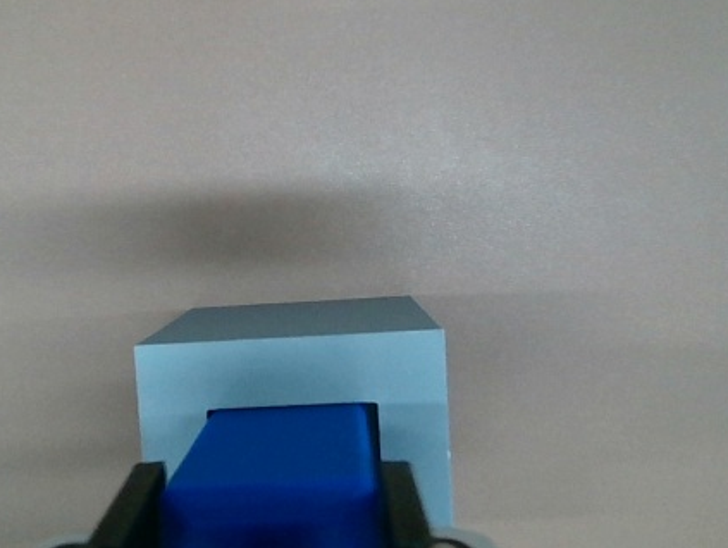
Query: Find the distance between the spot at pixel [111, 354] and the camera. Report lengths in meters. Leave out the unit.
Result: 0.262
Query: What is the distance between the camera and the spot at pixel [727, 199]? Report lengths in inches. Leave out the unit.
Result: 10.8
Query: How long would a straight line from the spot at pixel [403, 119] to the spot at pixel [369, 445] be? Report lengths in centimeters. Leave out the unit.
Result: 14.8
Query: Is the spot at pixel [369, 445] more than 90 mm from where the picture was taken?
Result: yes
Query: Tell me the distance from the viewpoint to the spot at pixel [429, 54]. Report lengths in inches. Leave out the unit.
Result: 10.4
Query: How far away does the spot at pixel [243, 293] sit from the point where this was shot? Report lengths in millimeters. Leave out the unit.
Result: 264
